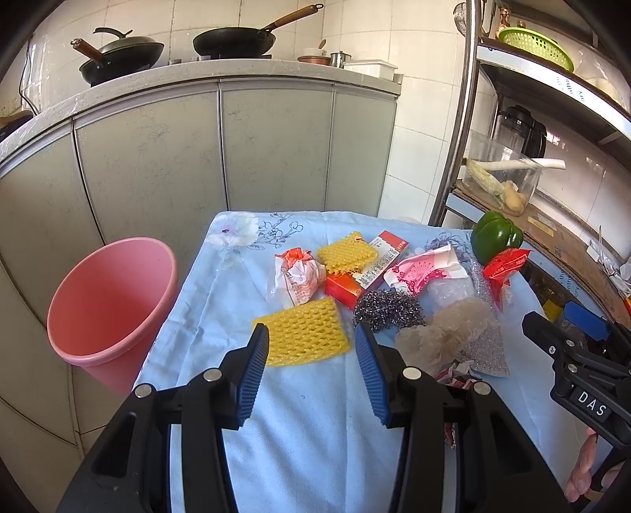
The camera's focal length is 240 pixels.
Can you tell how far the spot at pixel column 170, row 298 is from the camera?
Looks like 226mm.
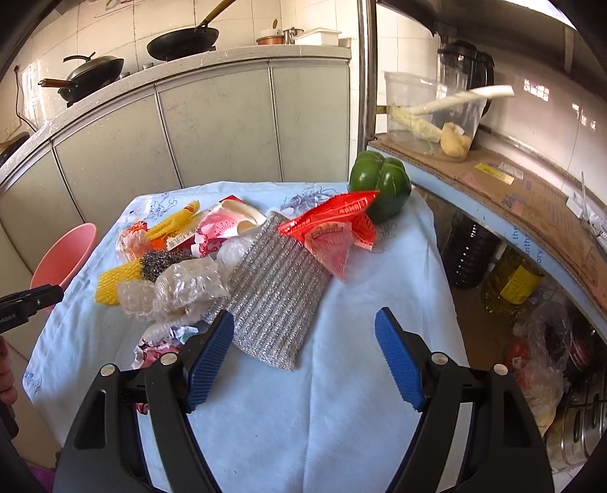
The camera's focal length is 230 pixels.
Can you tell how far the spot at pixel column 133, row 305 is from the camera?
Looks like 147mm.
